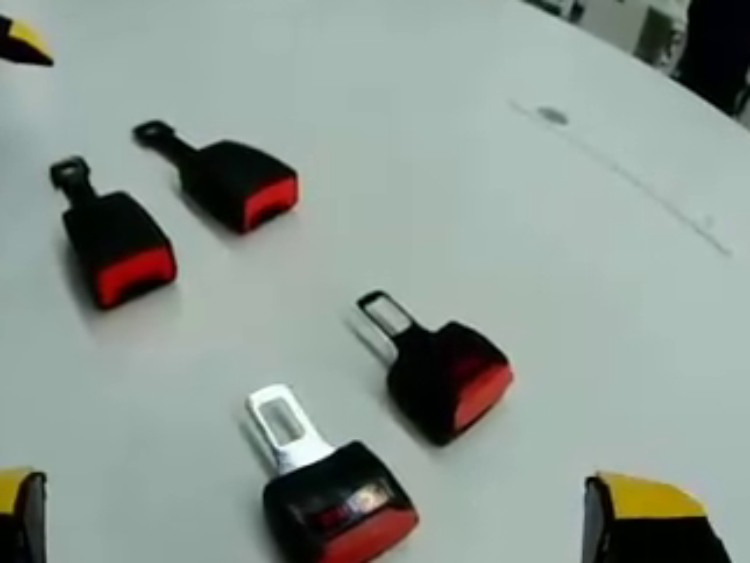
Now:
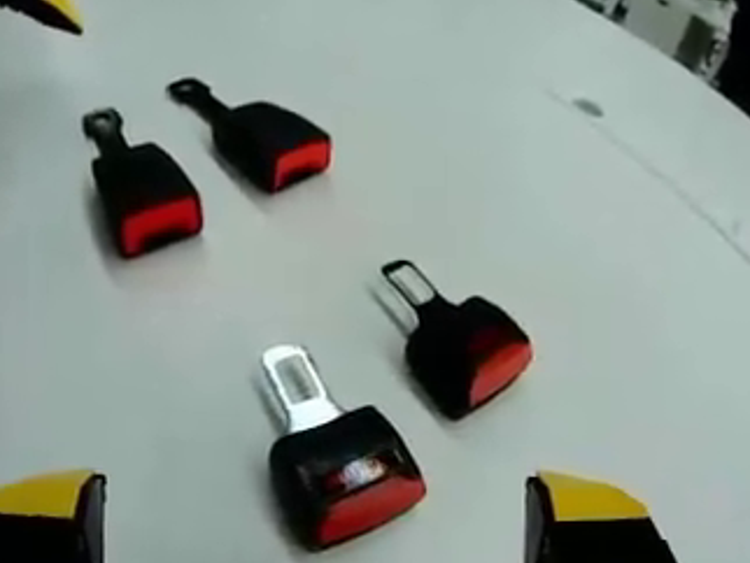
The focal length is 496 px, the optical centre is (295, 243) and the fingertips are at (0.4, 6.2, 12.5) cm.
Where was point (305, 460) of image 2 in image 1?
[297, 499]
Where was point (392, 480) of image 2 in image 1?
[384, 512]
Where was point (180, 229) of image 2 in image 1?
[155, 277]
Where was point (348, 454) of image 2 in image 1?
[339, 490]
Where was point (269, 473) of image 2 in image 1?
[263, 515]
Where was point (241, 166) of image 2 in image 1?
[210, 208]
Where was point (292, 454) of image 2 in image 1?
[284, 495]
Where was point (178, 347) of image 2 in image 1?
[161, 396]
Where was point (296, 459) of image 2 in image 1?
[289, 499]
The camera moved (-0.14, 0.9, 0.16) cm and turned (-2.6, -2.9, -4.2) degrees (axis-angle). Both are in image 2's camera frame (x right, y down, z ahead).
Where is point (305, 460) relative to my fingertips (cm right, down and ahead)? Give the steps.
Match in image 1: (297, 499)
Lens distortion: too large to triangulate
Estimated depth ≈ 17.5 cm
Right of the camera ≈ 0.4 cm
Down from the camera ≈ 8.2 cm
From the fingertips = (right, down, depth) − fingertips = (0.4, 8.2, 17.5) − (0.4, 6.2, 12.5) = (0.0, 2.0, 5.0) cm
Between the fingers? no
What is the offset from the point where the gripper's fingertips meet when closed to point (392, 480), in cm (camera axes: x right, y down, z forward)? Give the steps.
Match in image 1: (384, 512)
Lens distortion: too large to triangulate
Estimated depth ≈ 17.2 cm
Right of the camera ≈ 3.7 cm
Down from the camera ≈ 9.1 cm
From the fingertips = (right, down, depth) − fingertips = (3.7, 9.1, 17.2) − (0.4, 6.2, 12.5) = (3.3, 2.9, 4.7) cm
Between the fingers? no
